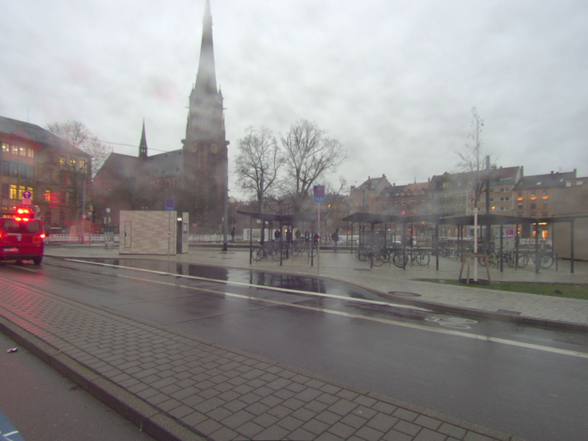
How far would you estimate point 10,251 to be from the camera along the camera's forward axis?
14.4m

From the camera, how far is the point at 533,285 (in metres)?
13.5

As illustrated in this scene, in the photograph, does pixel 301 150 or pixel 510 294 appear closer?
pixel 510 294

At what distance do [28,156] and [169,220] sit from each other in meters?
73.5

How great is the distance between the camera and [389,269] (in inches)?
679

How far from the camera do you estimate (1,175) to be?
222 ft

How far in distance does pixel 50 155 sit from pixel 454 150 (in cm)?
7100

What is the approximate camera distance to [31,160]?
7378 centimetres

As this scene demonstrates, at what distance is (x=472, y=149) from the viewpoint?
1312 cm

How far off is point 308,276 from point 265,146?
189ft

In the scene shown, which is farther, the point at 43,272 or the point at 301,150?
the point at 301,150

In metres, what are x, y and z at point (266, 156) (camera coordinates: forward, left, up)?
(70.67, 5.48, 11.99)

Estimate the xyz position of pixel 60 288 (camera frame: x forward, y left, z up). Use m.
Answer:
(9.17, 6.08, -1.71)

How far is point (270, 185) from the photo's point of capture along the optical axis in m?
66.7

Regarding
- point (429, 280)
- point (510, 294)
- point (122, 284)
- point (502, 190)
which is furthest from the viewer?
point (122, 284)

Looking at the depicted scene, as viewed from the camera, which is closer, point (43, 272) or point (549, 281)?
point (43, 272)

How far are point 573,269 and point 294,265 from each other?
13.1m

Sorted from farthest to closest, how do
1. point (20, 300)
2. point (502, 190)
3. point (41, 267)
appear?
point (41, 267) → point (502, 190) → point (20, 300)

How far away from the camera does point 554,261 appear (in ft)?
61.7

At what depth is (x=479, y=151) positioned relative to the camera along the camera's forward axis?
12963mm

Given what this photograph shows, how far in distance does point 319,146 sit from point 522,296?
5755 cm

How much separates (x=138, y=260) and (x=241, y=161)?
45.5 m

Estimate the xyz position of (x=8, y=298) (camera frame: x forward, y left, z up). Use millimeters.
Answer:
(6884, 5625, -1501)
